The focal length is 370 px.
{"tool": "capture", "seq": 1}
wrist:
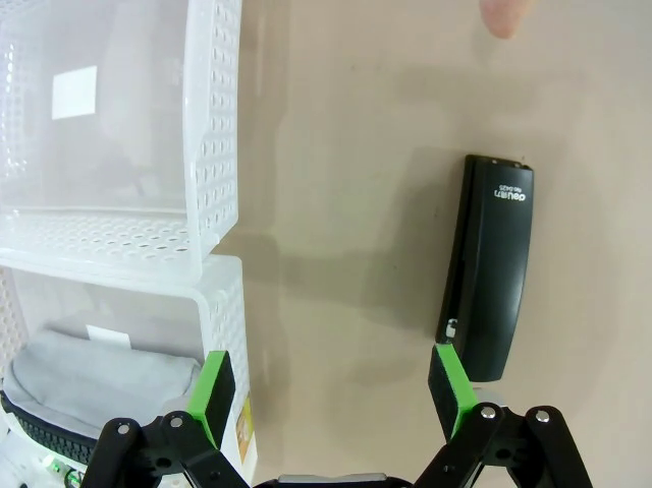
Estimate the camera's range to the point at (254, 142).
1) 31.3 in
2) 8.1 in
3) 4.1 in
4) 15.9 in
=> 2
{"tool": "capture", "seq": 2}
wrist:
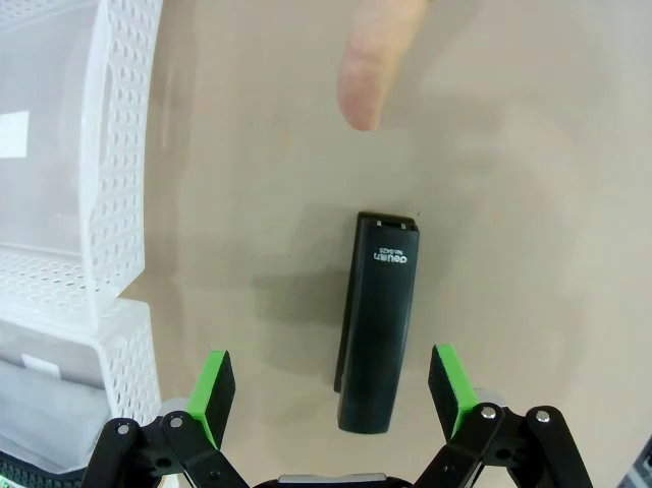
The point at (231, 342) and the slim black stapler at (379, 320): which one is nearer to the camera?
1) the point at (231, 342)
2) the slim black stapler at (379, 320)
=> 2
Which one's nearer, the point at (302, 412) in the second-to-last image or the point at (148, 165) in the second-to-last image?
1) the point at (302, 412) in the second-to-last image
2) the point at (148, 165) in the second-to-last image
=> 2
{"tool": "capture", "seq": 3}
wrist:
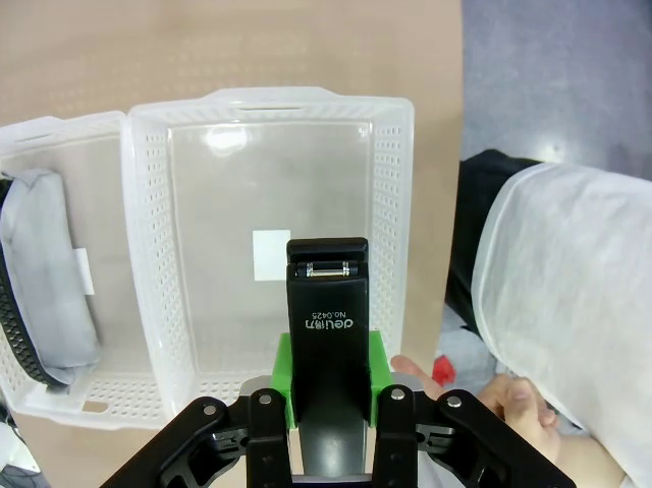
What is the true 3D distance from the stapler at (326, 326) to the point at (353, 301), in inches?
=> 0.5 in
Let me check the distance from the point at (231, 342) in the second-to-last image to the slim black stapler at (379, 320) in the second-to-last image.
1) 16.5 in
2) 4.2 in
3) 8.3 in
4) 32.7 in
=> 2
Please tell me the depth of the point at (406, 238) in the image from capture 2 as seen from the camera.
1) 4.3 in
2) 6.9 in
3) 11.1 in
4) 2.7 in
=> 2
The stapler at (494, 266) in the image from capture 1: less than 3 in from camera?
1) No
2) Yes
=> 1
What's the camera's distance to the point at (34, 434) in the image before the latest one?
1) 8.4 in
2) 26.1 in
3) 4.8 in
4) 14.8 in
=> 1
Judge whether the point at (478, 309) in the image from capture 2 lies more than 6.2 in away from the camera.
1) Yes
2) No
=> 1
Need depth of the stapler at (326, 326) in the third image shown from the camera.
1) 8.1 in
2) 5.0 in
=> 2
